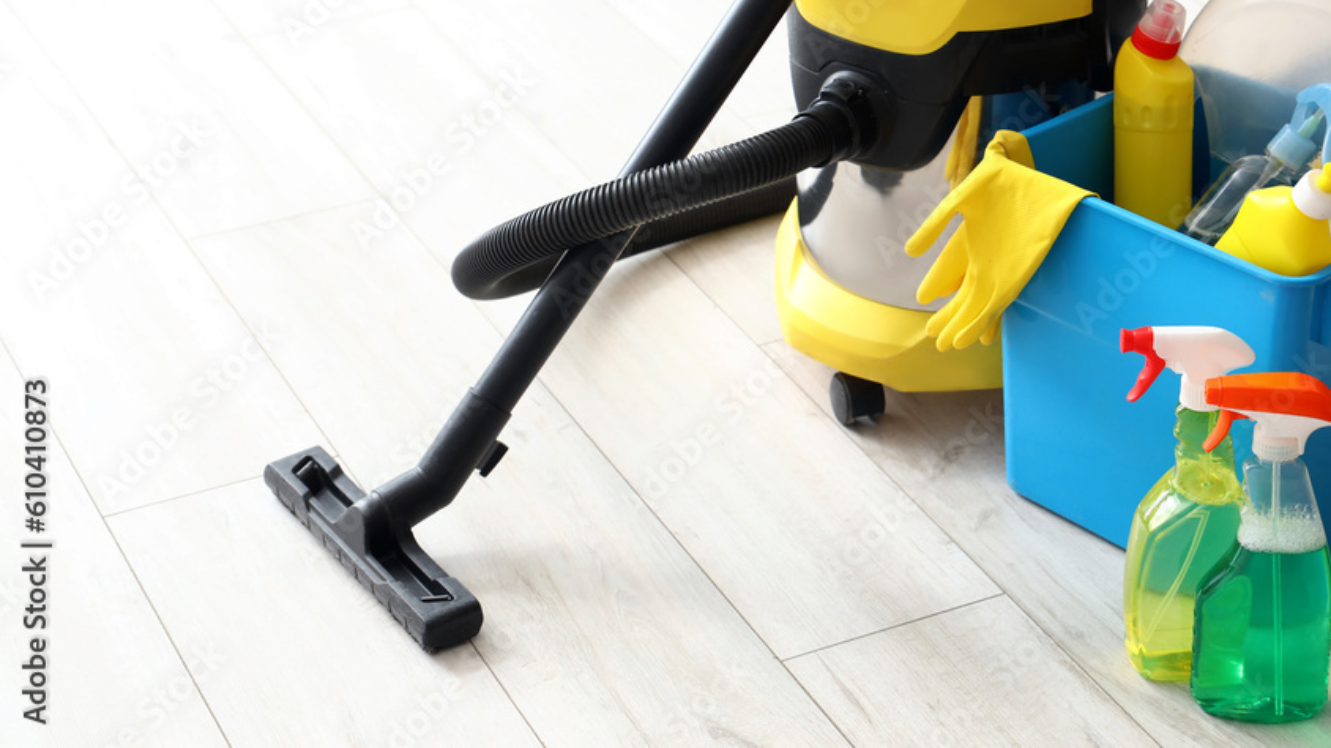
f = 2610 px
**Question:** Please estimate how far the clear spray bottle located at (1268, 562) lies from the blue bucket located at (1273, 314). Answer in cm.
**Answer:** Approx. 16 cm

**Question:** please estimate depth for the cleaning supplies located at (1178, 502)
Answer in cm.
**Answer:** Approx. 178 cm

**Question:** Is point (1256, 314) less than 400 cm out from the lens? (Y/N)
**Answer:** Y

**Question:** Estimate depth: the white plastic bottle located at (1284, 27). Answer in cm.
**Answer:** Approx. 191 cm

**Question:** What's the distance from my viewpoint to the blue bucket located at (1273, 314) (cm)?
**Answer:** Approx. 175 cm

**Question:** From the camera's viewpoint, is point (429, 322) closer in than the clear spray bottle located at (1268, 562)? (Y/N)
**Answer:** N

**Question:** Tell me the distance from the viewpoint to point (827, 59). Answer in cm.
**Answer:** Approx. 198 cm

**Question:** Distance between point (1256, 314) and the cleaning supplies located at (1178, 502) please
Answer in cm.
**Answer:** Approx. 14 cm

